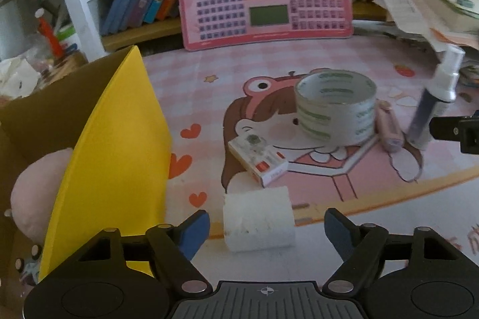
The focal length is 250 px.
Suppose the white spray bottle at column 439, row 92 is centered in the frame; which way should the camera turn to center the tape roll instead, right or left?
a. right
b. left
b
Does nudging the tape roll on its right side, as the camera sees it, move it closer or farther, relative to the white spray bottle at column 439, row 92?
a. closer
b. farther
b
